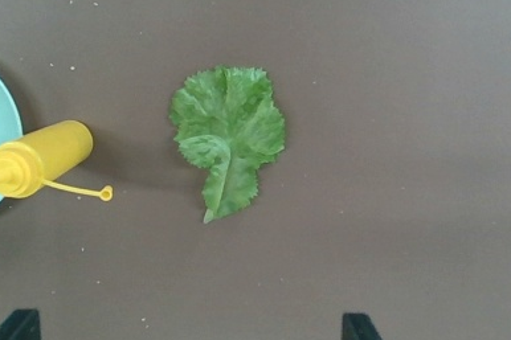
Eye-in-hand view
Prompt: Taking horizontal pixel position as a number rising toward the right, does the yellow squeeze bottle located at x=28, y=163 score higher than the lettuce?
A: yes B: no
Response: B

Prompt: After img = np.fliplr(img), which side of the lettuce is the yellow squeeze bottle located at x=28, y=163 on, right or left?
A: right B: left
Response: A

